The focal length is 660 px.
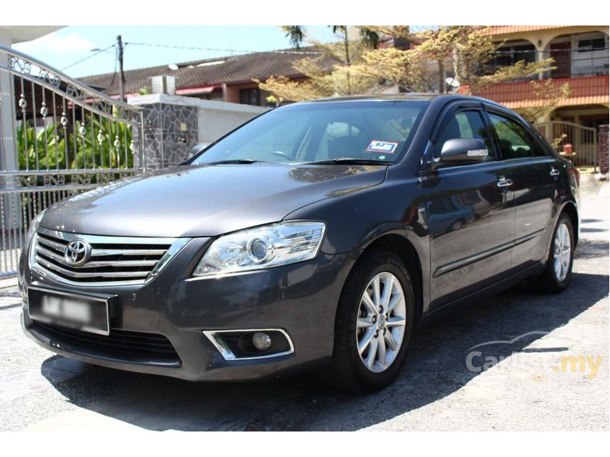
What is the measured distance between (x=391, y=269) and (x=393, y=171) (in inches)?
23.3

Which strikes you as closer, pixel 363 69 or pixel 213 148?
pixel 213 148

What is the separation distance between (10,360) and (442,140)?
9.84 ft

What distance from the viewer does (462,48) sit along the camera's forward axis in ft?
29.7

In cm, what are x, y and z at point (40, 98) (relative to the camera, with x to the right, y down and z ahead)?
(-476, -233, 1183)

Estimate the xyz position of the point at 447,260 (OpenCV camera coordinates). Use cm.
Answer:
(84, 19, 388)

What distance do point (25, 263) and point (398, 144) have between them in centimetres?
220

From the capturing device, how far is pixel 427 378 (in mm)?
3670

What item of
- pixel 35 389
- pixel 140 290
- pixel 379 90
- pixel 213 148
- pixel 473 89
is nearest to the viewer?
pixel 140 290

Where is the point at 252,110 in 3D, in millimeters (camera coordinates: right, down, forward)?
(-963, -2159, 11992)

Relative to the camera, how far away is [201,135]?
10.2m

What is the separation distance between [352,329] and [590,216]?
1014 cm

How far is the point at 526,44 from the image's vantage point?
27.9 meters

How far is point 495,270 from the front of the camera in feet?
14.7

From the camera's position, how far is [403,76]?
977cm

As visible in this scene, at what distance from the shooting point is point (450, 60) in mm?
9977

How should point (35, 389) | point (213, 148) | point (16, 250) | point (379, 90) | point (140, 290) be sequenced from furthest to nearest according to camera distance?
1. point (379, 90)
2. point (16, 250)
3. point (213, 148)
4. point (35, 389)
5. point (140, 290)

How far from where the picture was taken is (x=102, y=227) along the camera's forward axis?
3.09 m

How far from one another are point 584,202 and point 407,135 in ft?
38.7

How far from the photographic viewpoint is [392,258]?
3.40m

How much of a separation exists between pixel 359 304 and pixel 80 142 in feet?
26.2

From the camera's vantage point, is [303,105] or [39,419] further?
[303,105]

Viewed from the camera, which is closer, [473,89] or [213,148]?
[213,148]
